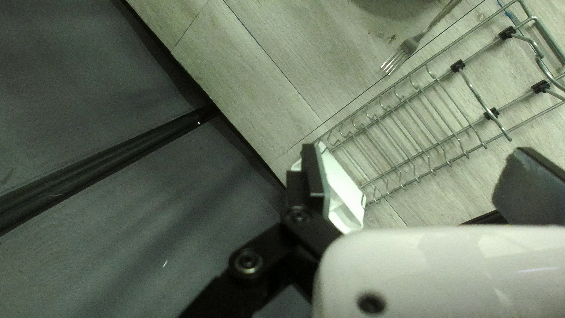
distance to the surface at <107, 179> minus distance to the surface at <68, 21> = -3.6 in.
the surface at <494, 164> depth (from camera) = 20.2 in.
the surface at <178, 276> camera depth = 18.4 in.
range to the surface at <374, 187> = 23.9 in.
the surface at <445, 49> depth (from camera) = 18.7 in.
